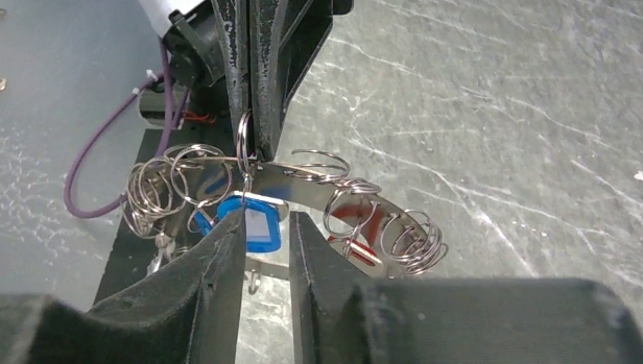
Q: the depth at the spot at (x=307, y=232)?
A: 12.1 centimetres
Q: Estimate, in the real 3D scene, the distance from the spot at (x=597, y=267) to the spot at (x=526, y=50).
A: 29.1 centimetres
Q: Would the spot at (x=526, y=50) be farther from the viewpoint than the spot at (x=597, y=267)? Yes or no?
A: Yes
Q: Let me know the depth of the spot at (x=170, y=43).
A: 43.2 centimetres
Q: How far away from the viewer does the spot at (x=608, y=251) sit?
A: 47.4 centimetres
